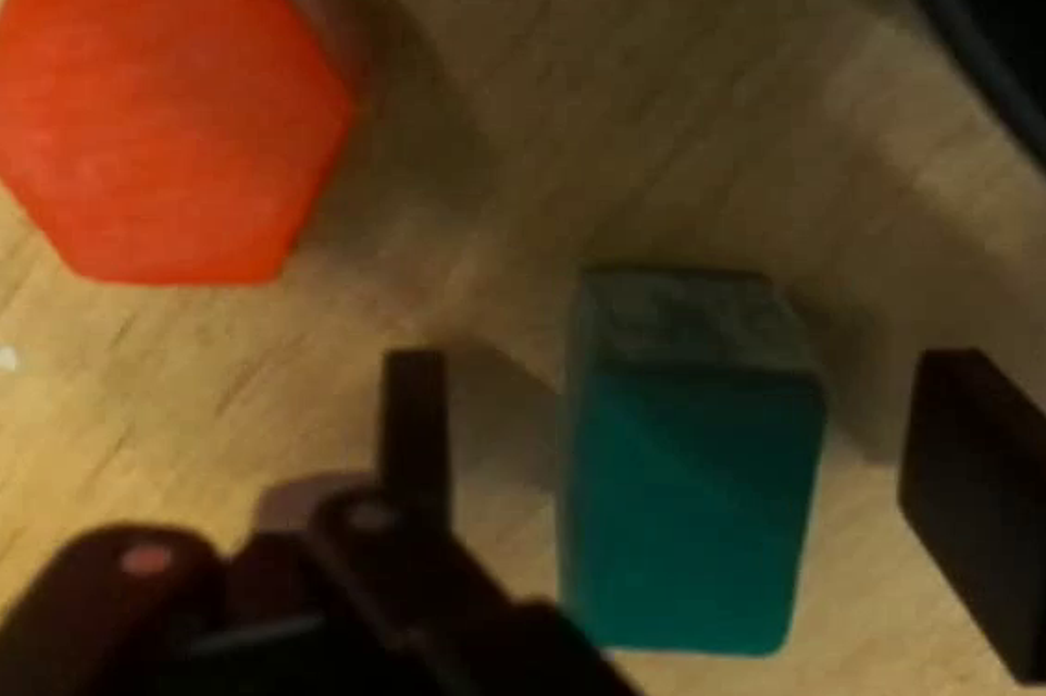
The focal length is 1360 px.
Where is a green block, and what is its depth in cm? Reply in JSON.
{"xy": [697, 389], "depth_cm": 13.9}
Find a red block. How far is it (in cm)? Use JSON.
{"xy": [169, 74], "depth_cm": 12.7}
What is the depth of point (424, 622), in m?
0.104
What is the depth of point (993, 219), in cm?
16.2
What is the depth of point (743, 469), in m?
0.141
